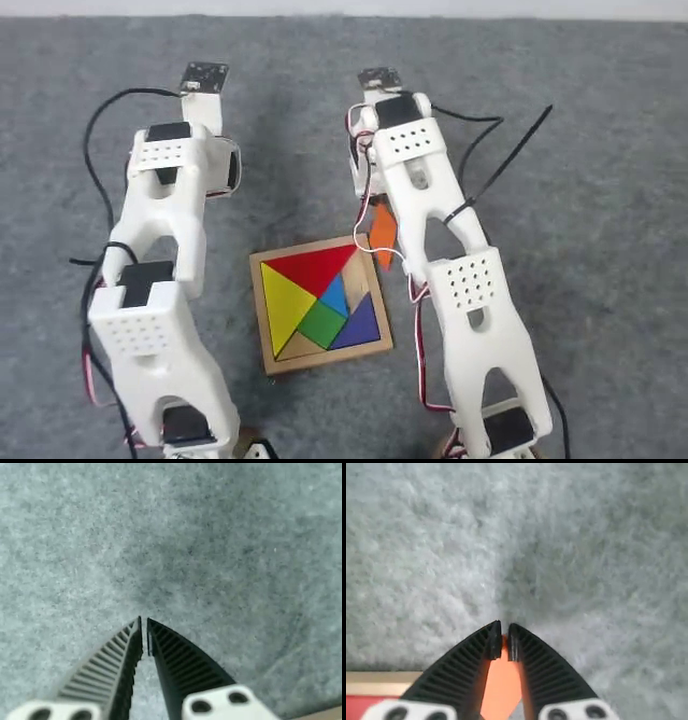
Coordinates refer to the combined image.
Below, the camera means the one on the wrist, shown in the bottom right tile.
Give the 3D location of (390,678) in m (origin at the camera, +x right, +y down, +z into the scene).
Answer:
(-0.074, 0.049, 0.137)

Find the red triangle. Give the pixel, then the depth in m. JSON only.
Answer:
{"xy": [362, 707], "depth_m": 0.144}

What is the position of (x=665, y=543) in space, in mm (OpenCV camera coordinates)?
(65, -22, 110)

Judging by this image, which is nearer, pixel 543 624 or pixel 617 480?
pixel 617 480

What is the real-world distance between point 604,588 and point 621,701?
0.255 feet

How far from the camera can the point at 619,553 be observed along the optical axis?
112mm

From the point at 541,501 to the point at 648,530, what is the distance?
49 mm

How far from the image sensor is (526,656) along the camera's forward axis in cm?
10.1

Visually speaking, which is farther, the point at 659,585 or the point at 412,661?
the point at 412,661

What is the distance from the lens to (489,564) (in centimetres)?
11.5

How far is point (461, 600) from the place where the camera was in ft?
0.404

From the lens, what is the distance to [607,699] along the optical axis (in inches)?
5.83

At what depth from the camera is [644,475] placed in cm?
9.8

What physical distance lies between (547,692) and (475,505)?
3.17 inches

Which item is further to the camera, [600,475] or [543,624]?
[543,624]

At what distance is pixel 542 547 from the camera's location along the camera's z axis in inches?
4.38

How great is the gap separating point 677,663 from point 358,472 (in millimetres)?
184

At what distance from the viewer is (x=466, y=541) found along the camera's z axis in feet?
0.364
